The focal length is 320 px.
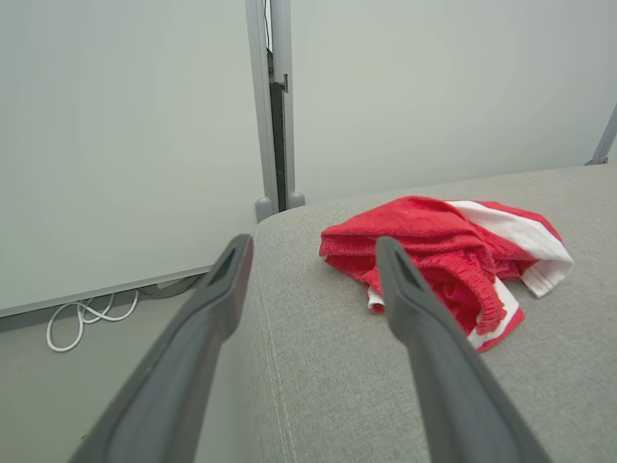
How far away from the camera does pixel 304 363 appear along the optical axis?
0.826ft

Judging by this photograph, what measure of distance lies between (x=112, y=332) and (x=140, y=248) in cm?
20.3

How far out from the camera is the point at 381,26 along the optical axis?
590mm

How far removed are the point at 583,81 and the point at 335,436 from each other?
1.07 meters

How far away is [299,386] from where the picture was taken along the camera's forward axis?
0.24 m

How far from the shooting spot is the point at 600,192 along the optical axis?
1.464 ft

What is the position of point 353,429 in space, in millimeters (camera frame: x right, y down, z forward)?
(30, 130, 204)

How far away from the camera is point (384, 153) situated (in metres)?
0.75

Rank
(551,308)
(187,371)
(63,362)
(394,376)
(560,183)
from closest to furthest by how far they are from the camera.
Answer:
1. (187,371)
2. (394,376)
3. (551,308)
4. (560,183)
5. (63,362)

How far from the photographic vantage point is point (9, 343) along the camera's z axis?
0.68 metres

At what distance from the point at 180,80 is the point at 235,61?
10.3cm

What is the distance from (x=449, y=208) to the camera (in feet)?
0.85

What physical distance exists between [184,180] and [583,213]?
670 mm

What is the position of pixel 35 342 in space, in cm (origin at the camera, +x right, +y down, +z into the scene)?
(-60.5, 24.5, 68.4)

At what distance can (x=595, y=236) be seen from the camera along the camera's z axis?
346 mm

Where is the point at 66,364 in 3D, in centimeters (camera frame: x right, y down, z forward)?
(-49.7, 27.3, 63.8)

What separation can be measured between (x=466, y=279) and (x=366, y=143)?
55.9cm

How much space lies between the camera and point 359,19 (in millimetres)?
574

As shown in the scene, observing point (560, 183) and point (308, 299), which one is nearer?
point (308, 299)

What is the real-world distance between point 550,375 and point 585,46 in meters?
0.93

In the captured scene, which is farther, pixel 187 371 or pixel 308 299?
pixel 308 299

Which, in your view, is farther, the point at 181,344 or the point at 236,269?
the point at 236,269

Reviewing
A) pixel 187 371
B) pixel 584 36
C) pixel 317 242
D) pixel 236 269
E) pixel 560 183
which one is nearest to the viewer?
pixel 187 371
